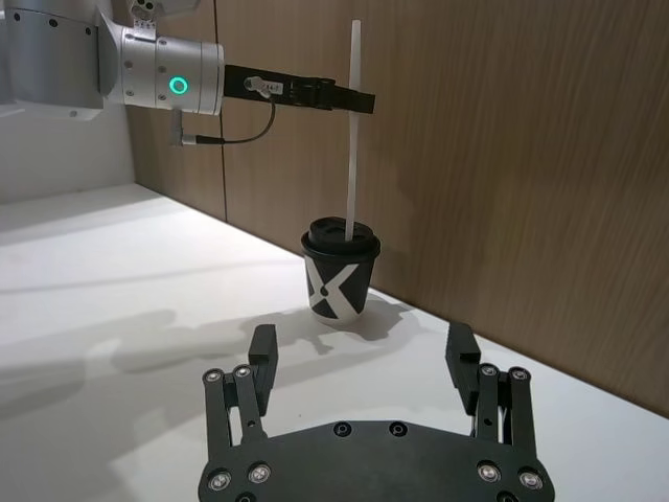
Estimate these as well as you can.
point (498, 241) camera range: 43.2 centimeters
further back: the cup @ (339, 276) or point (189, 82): The cup @ (339, 276)
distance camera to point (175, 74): 31.3 centimeters
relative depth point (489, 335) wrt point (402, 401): 9.5 centimeters
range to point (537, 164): 38.5 centimeters
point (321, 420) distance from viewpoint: 34.7 centimeters
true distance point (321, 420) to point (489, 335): 22.9 centimeters
